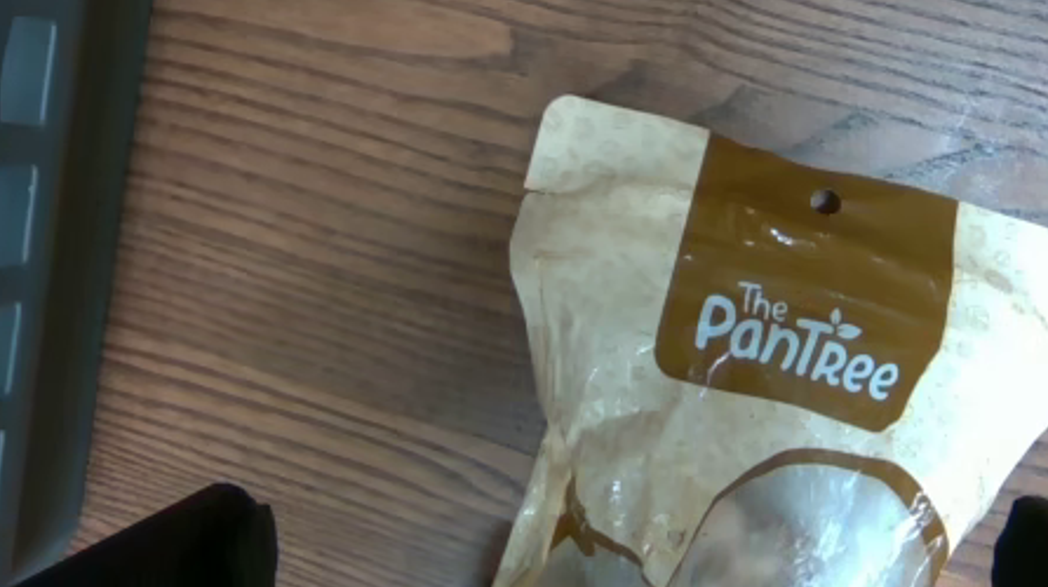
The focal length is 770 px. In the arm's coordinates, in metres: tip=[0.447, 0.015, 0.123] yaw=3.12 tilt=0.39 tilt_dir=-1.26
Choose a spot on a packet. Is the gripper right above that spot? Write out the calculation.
Packet: at (814, 329)
Going straight down, the gripper lands at: (672, 371)
Error right in the picture ≈ 0.034 m
Error up in the picture ≈ 0.010 m
Picture right, in the arm's axes = (cos(yaw), sin(yaw)) = (cos(3.12), sin(3.12)) = (-1.000, 0.022)
Picture up, in the arm's axes = (-sin(yaw), cos(yaw)) = (-0.022, -1.000)
Move = error right × picture right + error up × picture up = 0.034 × (-1.000, 0.022) + 0.010 × (-0.022, -1.000) = (-0.034, -0.009) m
Goal = tip + move = (0.447, 0.015) + (-0.034, -0.009) = (0.413, 0.006) m
Length of the move = √((-0.034)² + (-0.009)²) = 0.035 m
Lined up (within 0.02 m)? 0.035 ≥ 0.02, so no
